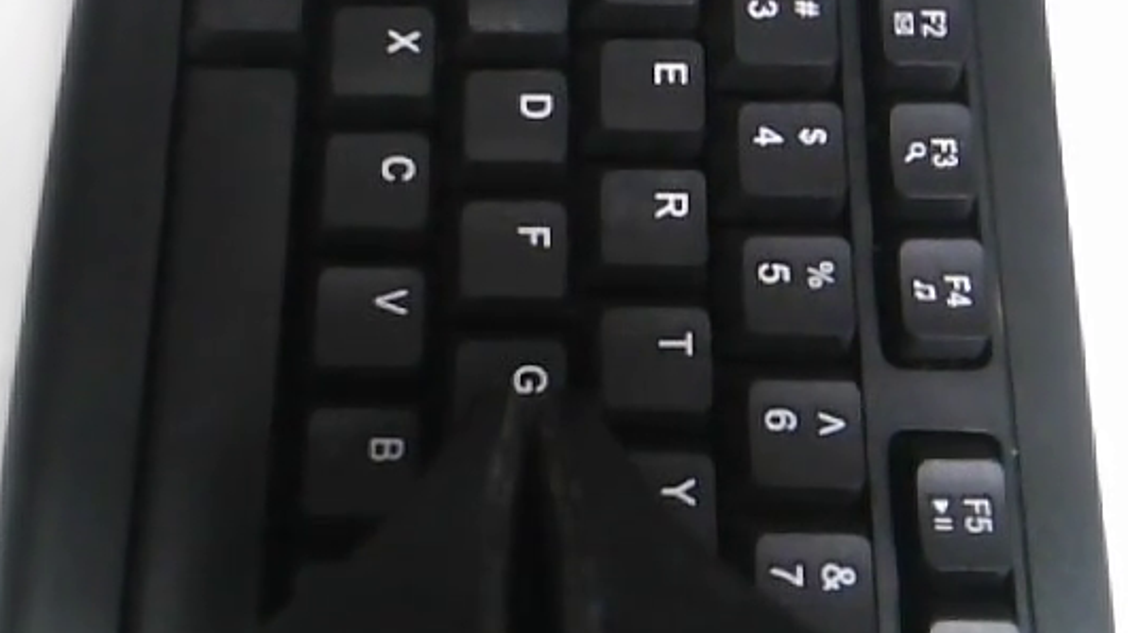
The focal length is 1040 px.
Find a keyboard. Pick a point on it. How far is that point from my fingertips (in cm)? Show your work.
Where the fingertips would meet: at (528, 524), depth ≈ 12.0 cm
Keyboard: at (623, 81), depth ≈ 14.7 cm
Ahead = object depth − fingertip depth = 14.7 − 12.0 = 2.7 cm
Right of the fingertips ≈ 1.4 cm
Down from the fingertips ≈ -5.5 cm
Straight-line distance = √(ahead² + right² + down²) = √(2.7² + 1.4² + (-5.5)²) = 6.3 cm
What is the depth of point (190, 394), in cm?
13.9
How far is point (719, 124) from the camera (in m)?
0.147
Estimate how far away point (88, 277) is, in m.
0.146
